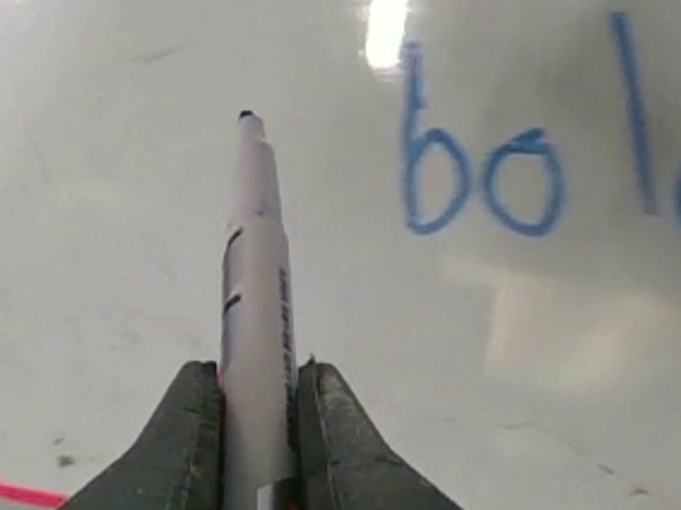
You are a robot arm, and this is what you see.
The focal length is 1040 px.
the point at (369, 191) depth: 27.4 cm
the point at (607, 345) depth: 26.4 cm
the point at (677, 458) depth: 26.7 cm
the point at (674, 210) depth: 24.7 cm
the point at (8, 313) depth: 33.6 cm
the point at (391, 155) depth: 26.8 cm
